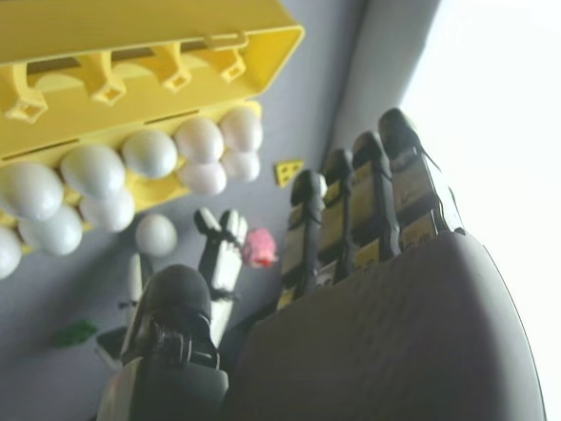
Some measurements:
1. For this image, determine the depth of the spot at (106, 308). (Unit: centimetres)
About 40.2 centimetres.
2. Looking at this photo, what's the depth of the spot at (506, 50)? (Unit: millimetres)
About 227 millimetres.
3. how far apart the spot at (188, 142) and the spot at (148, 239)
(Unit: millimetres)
About 147 millimetres.
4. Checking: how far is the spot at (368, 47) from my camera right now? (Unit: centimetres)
About 34.1 centimetres.
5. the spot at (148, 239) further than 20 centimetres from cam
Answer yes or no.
Yes.
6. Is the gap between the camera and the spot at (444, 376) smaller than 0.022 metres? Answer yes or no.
No.
